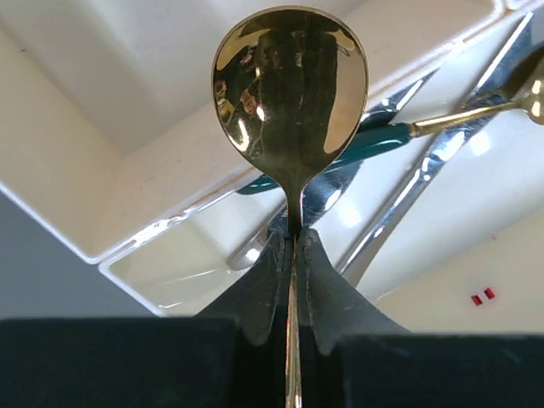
the spot at pixel <13, 182> z-depth	13.4 centimetres
the spot at pixel <491, 52> to the spot at pixel <401, 55> depth separation	6.4 centimetres
depth to the spot at pixel <469, 206>	24.8 centimetres
measured distance the spot at pixel <54, 46> to the spot at pixel <401, 55>	13.2 centimetres
the spot at pixel <54, 46> observed depth	17.5 centimetres
closest to lens, the spot at pixel <349, 37> or the spot at pixel <489, 126>	the spot at pixel <349, 37>
